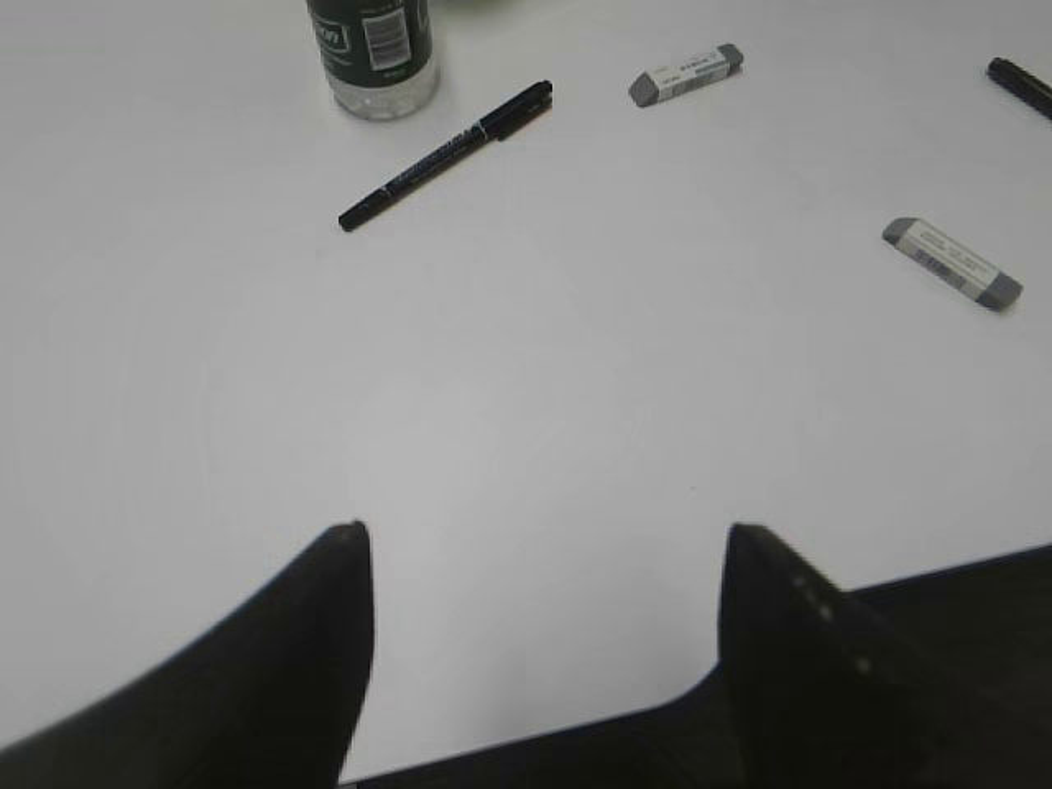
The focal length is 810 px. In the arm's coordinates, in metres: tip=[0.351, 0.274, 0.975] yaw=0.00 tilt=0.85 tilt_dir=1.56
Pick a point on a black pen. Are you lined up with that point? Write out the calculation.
Black pen: pixel (531, 102)
Spot straight below the gripper: (527, 705)
Error right in the picture ~ -0.001 m
Error up in the picture ~ 0.302 m
Picture right, in the arm's axes = (cos(yaw), sin(yaw)) = (cos(0.00), sin(0.00)) = (1.000, 0.000)
Picture up, in the arm's axes = (-sin(yaw), cos(yaw)) = (0.000, 1.000)
Move = error right * picture right + error up * picture up = -0.001 * (1.000, 0.000) + 0.302 * (0.000, 1.000) = (-0.001, 0.302) m
Target = tip + move = (0.351, 0.274) + (-0.001, 0.302) = (0.350, 0.576) m
Distance to move = sqrt((-0.001)**2 + 0.302**2) = 0.302 m
Lined up (within 0.02 m)? 0.302 >= 0.02, so no
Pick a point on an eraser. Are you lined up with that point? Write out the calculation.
Eraser: pixel (950, 262)
Spot straight below the gripper: (527, 705)
Error right in the picture ~ 0.201 m
Error up in the picture ~ 0.199 m
Picture right, in the arm's axes = (cos(yaw), sin(yaw)) = (cos(0.00), sin(0.00)) = (1.000, 0.000)
Picture up, in the arm's axes = (-sin(yaw), cos(yaw)) = (0.000, 1.000)
Move = error right * picture right + error up * picture up = 0.201 * (1.000, 0.000) + 0.199 * (0.000, 1.000) = (0.201, 0.199) m
Target = tip + move = (0.351, 0.274) + (0.201, 0.199) = (0.552, 0.473) m
Distance to move = sqrt(0.201**2 + 0.199**2) = 0.283 m
Lined up (within 0.02 m)? 0.283 >= 0.02, so no
